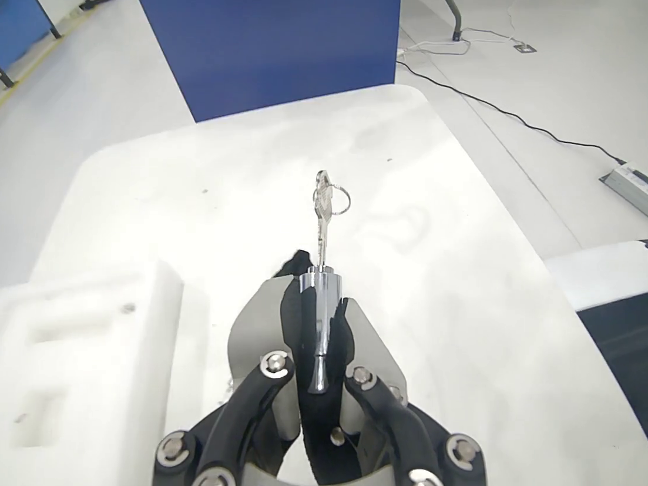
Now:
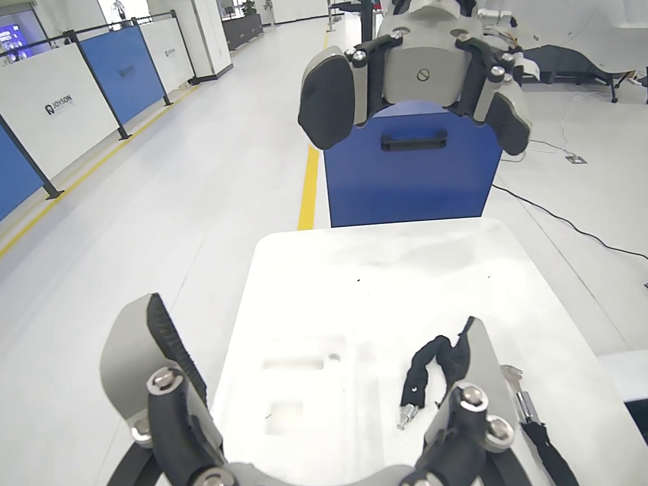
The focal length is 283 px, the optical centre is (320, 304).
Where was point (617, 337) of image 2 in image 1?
[569, 238]
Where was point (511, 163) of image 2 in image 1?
[454, 56]
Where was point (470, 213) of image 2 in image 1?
[373, 81]
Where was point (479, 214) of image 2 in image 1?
[385, 82]
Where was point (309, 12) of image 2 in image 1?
out of view
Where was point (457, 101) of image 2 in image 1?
out of view
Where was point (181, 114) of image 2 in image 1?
[72, 45]
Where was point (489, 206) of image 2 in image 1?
[431, 107]
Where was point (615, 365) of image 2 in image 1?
[566, 267]
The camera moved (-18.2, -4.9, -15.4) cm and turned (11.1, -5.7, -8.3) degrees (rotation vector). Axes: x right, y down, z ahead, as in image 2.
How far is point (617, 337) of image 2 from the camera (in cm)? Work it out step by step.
Match in image 1: (569, 238)
Lens distortion: too large to triangulate
Depth by eye ≈ 105.3 cm
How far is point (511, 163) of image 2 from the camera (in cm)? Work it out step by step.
Match in image 1: (454, 56)
Lens distortion: too large to triangulate
Depth by eye ≈ 199.3 cm
